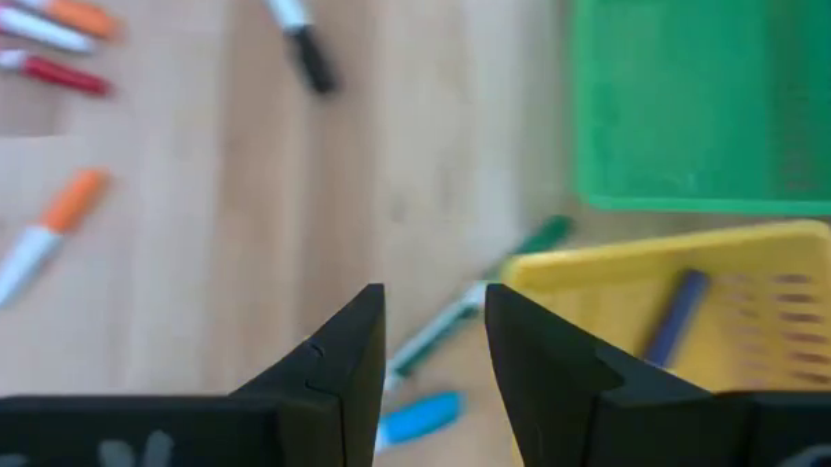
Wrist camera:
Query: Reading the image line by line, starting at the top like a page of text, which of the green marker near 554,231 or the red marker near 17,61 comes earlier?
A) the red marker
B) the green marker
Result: A) the red marker
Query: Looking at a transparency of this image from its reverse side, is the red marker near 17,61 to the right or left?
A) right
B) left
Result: A) right
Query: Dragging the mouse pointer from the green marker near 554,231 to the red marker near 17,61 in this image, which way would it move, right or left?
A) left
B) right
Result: A) left
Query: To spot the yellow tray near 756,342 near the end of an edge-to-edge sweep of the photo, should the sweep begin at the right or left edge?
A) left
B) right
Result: A) left
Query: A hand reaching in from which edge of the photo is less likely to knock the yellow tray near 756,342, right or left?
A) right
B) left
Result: B) left
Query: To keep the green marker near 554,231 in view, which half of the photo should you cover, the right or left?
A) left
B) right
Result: A) left
